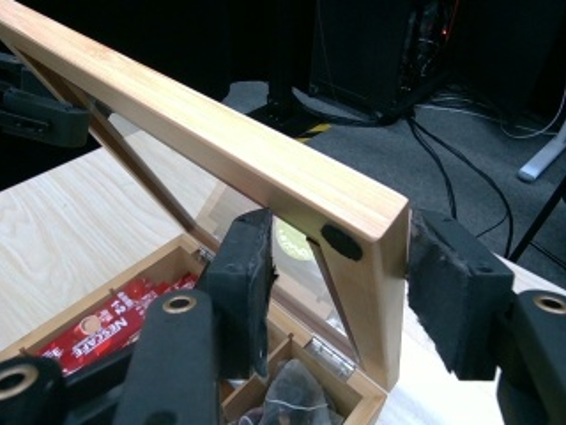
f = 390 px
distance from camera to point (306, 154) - 9.7 cm.
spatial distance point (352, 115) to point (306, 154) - 188.6 cm.
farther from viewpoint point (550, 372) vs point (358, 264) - Point (358, 264).
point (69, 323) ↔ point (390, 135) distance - 169.3 cm.
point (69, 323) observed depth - 30.6 cm.
